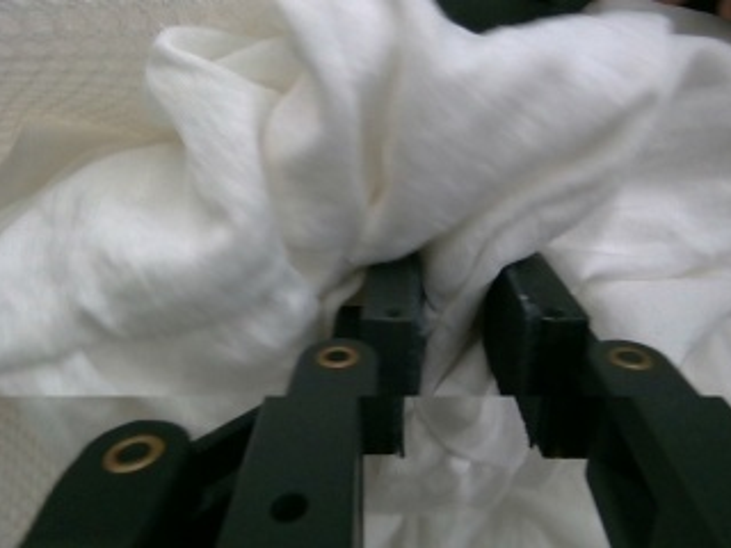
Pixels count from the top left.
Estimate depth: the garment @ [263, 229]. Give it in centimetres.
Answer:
8.9 cm.
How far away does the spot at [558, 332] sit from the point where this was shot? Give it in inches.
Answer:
It's about 3.0 in away.
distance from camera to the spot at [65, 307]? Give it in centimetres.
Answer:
Looks like 10.0 cm.
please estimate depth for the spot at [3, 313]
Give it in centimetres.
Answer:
I'd estimate 10.2 cm.
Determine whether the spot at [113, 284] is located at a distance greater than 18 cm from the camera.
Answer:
No.
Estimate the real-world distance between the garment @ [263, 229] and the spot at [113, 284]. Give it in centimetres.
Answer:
Roughly 3.1 cm.
